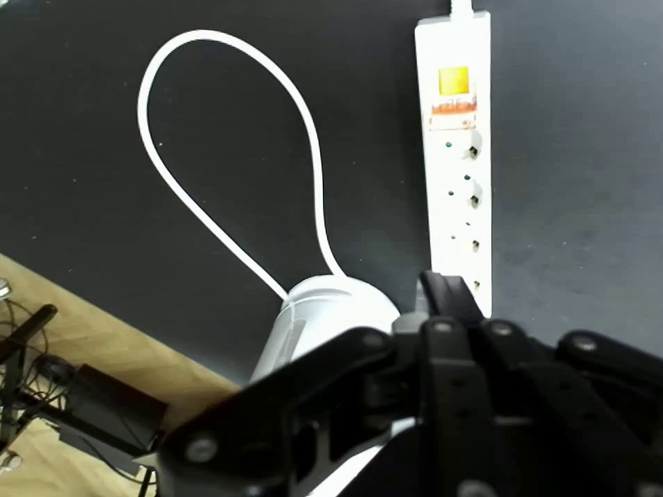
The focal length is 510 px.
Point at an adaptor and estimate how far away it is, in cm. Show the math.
Pixel: (458, 164)
Edge pixels: (424, 157), (491, 157)
Size in pixels = 491 - 424 = 67 px
Physical size: about 5.1 cm
Distance from the camera = focal length * physical size / size in pixels = 510 * 5.1 / 67 = 38.8 cm
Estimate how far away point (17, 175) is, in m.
0.54
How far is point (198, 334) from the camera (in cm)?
61.2
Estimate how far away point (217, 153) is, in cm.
47.7
